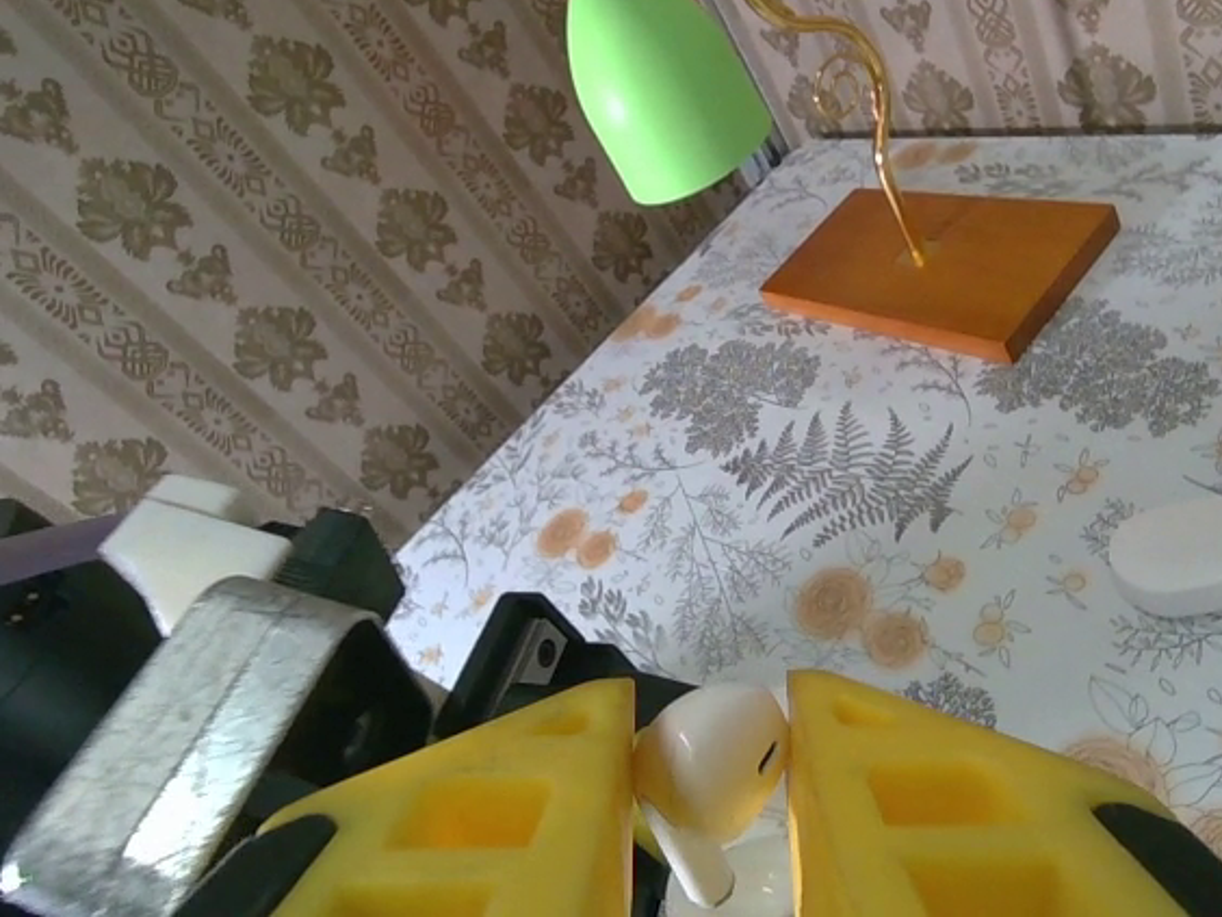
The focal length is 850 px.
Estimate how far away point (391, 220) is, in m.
0.680
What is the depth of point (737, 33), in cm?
79.3
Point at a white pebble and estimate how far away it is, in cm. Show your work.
Position in the image: (1197, 556)
Opposite edges: (1184, 501), (1207, 612)
Span in the image = √((1207 - 1184)² + (612 - 501)²) = 113 px
Actual span ≈ 4.3 cm
Depth = focal length · actual span / span in the image = 850 · 4.3 / 113 = 32.3 cm
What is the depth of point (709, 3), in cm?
77.4
